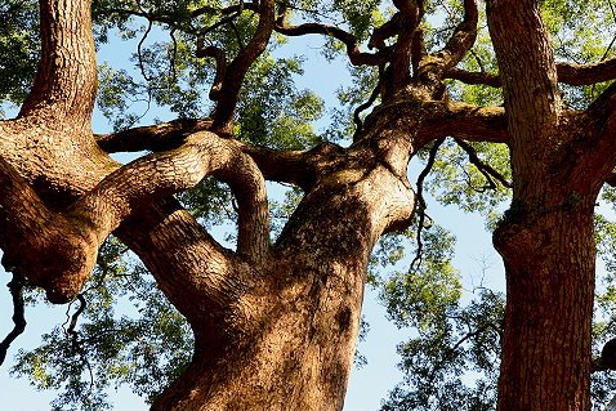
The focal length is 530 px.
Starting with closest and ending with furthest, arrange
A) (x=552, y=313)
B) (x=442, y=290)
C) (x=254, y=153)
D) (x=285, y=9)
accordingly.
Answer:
1. (x=552, y=313)
2. (x=254, y=153)
3. (x=285, y=9)
4. (x=442, y=290)

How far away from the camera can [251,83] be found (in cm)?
887

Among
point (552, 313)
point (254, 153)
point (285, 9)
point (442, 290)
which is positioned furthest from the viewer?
point (442, 290)

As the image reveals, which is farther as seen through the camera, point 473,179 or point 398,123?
point 473,179

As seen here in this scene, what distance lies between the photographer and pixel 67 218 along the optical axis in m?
2.81

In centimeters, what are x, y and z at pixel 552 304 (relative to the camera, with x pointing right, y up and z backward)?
(154, -63, -322)

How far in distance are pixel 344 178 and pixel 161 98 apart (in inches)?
215

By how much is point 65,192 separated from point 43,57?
1.13 metres

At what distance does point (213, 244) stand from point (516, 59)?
256cm

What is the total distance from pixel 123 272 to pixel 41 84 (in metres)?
5.44

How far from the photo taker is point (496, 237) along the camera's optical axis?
11.3ft

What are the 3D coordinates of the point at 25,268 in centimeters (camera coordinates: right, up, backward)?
(-129, -28, -271)

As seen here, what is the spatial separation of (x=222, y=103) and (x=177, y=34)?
14.5 feet

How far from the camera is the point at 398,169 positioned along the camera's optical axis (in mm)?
4743

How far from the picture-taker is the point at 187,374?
3136 mm

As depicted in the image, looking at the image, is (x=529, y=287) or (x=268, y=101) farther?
(x=268, y=101)

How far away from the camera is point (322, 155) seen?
5.16 meters

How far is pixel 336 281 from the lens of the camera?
3.42 m

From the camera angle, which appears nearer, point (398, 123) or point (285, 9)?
point (398, 123)

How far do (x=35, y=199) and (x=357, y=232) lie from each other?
77.2 inches

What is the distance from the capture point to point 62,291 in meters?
2.79

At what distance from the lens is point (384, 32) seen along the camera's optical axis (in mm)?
7707

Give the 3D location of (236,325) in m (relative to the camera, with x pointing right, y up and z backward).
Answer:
(-0.38, -0.66, -3.13)
